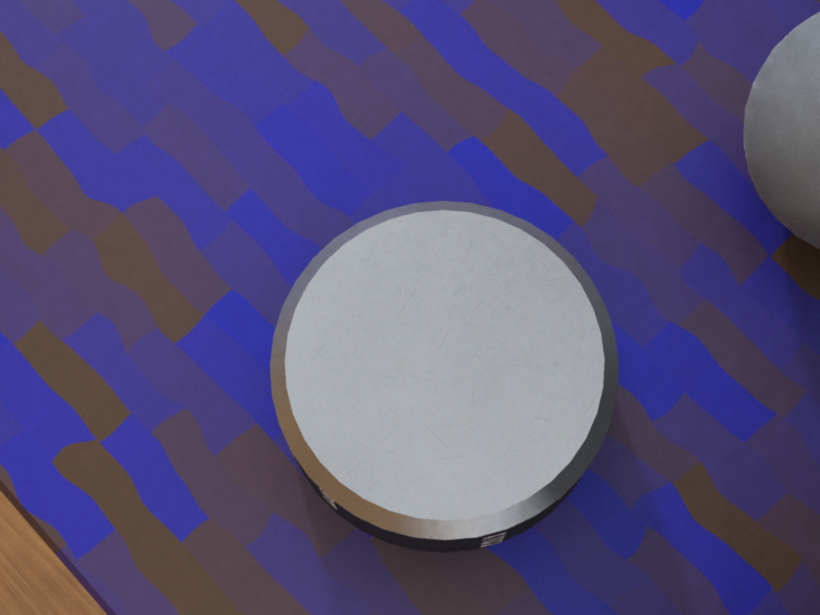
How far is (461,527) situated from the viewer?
31.8 centimetres

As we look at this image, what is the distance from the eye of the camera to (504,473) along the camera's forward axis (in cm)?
32.0

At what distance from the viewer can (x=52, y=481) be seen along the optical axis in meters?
0.356

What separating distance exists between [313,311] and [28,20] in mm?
136

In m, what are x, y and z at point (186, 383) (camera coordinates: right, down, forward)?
(-0.059, 0.020, 0.363)

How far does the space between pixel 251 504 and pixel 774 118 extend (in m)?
0.164

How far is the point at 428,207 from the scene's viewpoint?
34.1 cm

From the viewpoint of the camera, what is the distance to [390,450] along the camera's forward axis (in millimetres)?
322

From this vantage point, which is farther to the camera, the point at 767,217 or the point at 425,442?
the point at 767,217

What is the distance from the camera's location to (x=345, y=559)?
0.349 meters

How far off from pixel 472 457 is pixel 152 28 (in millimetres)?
163

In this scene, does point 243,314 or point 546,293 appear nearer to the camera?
point 546,293

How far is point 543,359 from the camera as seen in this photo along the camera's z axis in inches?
12.90

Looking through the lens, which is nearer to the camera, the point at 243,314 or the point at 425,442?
the point at 425,442

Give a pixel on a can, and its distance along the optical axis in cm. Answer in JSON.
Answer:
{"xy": [444, 375], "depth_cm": 32.7}

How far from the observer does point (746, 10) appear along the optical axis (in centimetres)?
39.2

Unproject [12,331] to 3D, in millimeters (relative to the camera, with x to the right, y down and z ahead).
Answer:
(-107, 6, 368)
